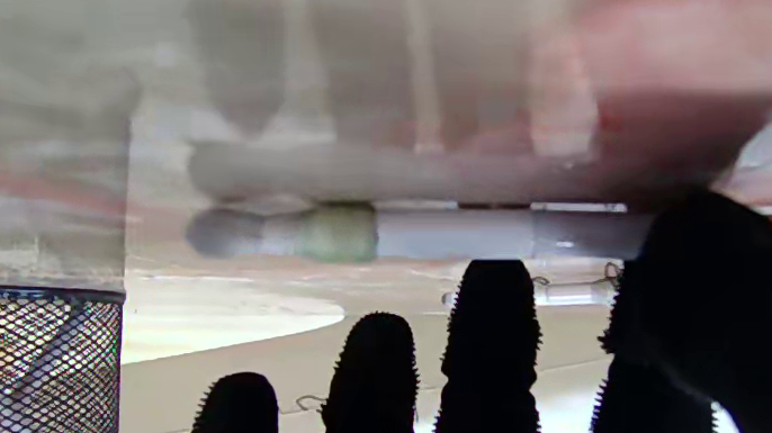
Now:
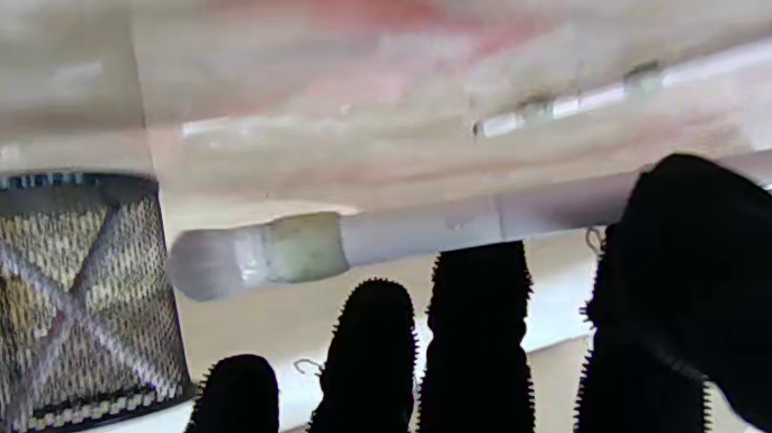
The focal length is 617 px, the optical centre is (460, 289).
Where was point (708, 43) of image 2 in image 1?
hidden
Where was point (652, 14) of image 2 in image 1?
hidden
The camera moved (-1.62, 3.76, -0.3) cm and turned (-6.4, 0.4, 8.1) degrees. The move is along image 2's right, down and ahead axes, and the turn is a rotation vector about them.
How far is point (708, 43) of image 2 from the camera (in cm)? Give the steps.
Same point in image 1: hidden, so can't triangulate
Estimated depth ≈ 21.3 cm
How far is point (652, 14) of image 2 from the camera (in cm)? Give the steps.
Same point in image 1: hidden, so can't triangulate
Estimated depth ≈ 17.8 cm
